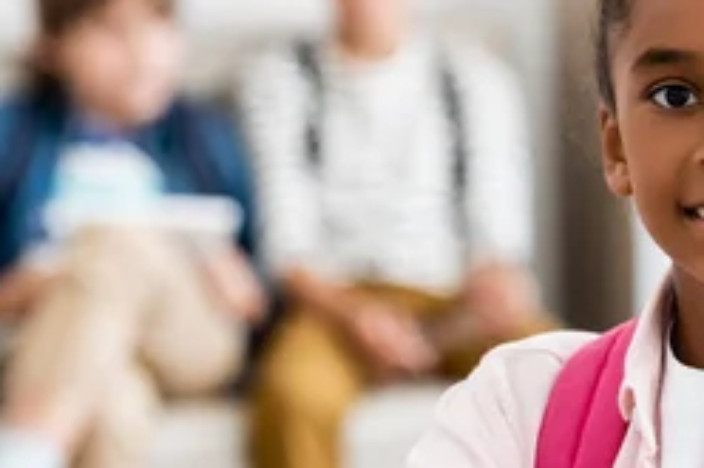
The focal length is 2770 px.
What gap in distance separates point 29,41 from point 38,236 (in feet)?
1.42

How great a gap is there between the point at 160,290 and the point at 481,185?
46 cm

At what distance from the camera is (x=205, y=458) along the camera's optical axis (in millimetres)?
3158

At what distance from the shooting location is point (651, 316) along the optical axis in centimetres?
134

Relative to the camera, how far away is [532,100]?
403 cm

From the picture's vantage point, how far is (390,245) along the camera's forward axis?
3.45 meters

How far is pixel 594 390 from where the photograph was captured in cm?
134

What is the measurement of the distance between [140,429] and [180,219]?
0.31 m

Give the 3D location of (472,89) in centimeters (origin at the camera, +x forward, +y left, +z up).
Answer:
(352, -15, 18)

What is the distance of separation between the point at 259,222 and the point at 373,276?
0.51ft

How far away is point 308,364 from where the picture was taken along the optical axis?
3230mm

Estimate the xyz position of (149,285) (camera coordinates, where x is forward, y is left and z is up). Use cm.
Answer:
(325, 24, -6)

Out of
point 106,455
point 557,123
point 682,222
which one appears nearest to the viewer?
point 682,222

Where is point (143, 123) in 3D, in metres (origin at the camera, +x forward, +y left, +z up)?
(3.43, 0.26, 0.14)

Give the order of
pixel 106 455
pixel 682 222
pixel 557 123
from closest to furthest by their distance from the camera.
pixel 682 222 → pixel 106 455 → pixel 557 123

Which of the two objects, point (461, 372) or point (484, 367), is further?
point (461, 372)

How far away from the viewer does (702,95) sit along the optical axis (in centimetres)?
125

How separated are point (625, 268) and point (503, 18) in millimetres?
505

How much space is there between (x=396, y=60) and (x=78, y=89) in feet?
1.36

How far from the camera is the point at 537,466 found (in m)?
1.33

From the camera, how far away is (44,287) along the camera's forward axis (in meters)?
3.25

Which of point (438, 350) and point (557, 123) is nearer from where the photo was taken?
point (438, 350)
